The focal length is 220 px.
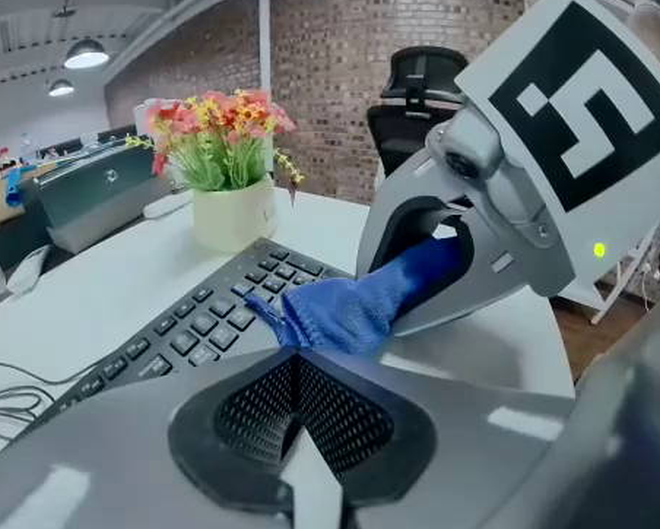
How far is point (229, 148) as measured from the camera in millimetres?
202

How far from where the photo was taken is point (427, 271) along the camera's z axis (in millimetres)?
147

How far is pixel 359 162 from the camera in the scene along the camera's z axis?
1.873 m

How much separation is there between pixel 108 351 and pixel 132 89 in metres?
5.229

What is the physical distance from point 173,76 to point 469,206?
12.905 feet

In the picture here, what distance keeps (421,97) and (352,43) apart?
4.705ft

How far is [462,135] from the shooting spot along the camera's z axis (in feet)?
0.255

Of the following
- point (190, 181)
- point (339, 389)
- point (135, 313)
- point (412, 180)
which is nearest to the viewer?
point (339, 389)

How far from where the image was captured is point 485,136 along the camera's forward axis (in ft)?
0.239

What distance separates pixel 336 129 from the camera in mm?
1775

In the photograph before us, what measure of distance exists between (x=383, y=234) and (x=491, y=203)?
6.9cm

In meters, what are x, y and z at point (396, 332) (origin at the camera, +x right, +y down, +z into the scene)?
(0.046, 0.047, 0.152)

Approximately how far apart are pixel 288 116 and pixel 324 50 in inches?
27.75

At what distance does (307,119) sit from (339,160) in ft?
1.648

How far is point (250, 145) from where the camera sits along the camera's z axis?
20.5 centimetres

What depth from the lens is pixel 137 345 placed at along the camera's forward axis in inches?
4.37

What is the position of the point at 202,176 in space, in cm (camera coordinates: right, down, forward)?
(-13.7, -9.6, 20.1)

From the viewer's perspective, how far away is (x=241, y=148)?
0.204 m

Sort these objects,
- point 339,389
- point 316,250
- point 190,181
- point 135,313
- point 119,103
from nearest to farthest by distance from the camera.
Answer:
point 339,389
point 135,313
point 190,181
point 316,250
point 119,103

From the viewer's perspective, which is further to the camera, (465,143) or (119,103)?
(119,103)

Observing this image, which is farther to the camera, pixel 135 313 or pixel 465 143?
pixel 135 313

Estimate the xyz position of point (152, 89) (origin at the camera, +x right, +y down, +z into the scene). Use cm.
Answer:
(-278.1, -283.4, 219.5)

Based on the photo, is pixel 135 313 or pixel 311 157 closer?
pixel 135 313
